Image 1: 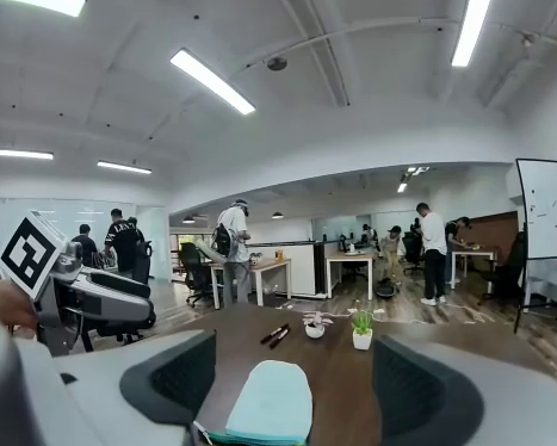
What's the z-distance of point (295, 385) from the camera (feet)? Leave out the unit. 0.9
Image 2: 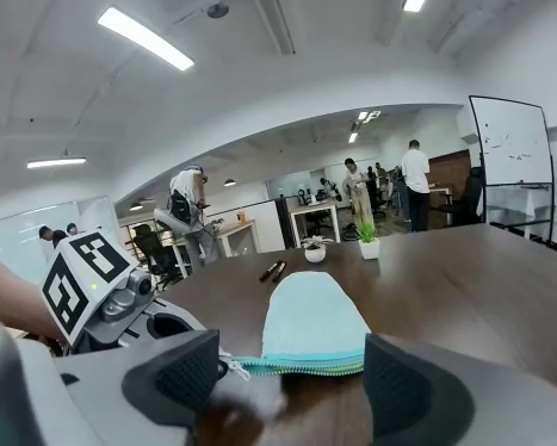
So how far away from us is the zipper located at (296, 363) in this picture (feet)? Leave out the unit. 0.5
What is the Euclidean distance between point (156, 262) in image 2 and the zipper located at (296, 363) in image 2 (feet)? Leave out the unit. 10.3
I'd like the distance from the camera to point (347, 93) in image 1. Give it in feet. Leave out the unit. 8.5
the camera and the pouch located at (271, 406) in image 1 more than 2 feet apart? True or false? False
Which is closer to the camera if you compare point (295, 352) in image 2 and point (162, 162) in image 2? point (295, 352) in image 2
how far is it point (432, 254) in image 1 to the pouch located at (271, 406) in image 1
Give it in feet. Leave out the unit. 9.4
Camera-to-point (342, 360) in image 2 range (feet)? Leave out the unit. 0.5
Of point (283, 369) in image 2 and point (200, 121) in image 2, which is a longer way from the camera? point (200, 121) in image 2
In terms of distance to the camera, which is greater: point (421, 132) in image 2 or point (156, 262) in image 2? point (421, 132) in image 2
